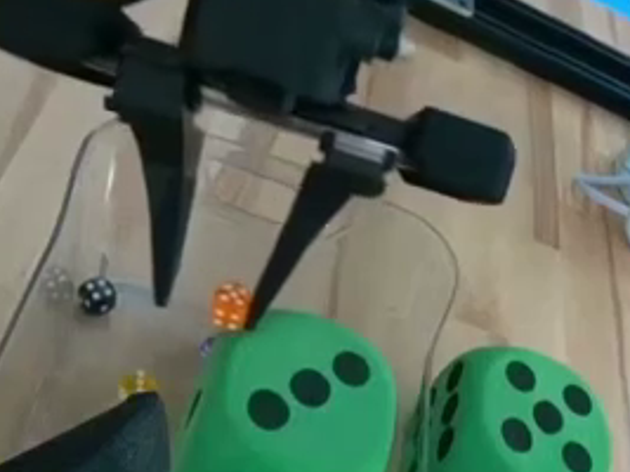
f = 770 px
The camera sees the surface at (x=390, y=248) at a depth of 19.3in.
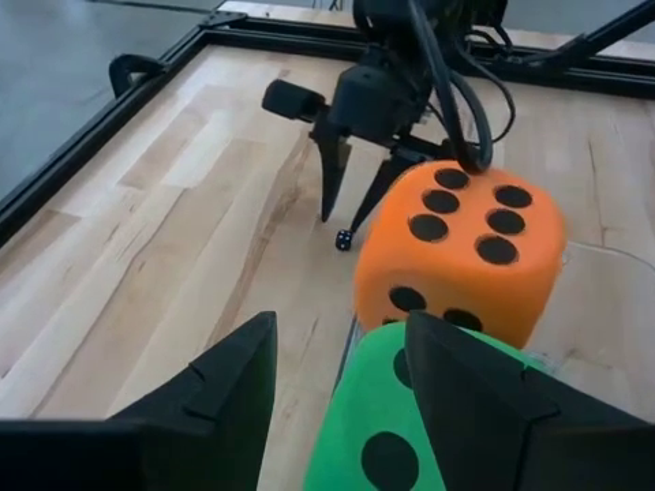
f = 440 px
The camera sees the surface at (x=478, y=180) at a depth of 8.5in.
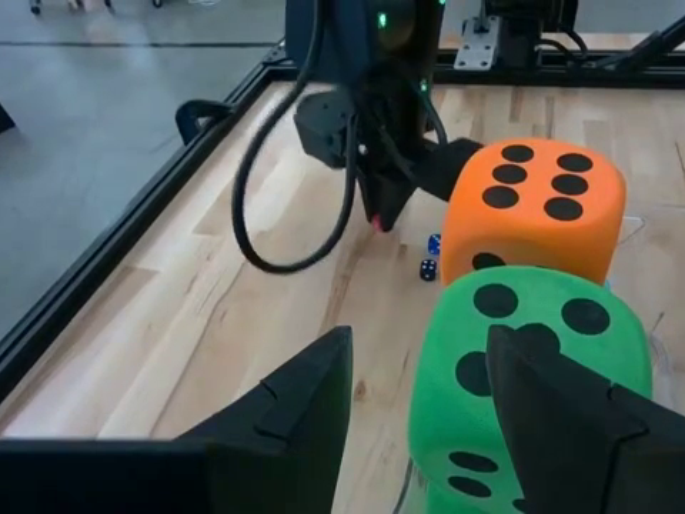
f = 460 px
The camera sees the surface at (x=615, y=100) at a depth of 21.8in.
